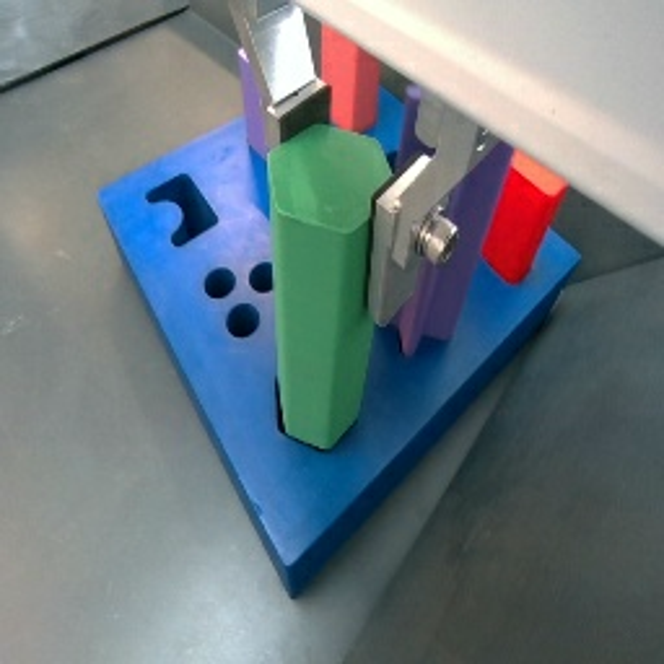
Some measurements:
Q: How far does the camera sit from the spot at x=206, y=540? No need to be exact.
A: Around 22 centimeters
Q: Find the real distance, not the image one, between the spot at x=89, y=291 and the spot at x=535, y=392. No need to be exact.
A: Around 31 centimeters
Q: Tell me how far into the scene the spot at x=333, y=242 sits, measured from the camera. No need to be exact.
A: Around 12 centimeters
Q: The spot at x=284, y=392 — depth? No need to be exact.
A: Around 18 centimeters
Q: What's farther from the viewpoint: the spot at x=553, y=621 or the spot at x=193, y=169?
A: The spot at x=193, y=169
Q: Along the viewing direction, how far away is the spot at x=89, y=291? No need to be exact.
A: Around 30 centimeters
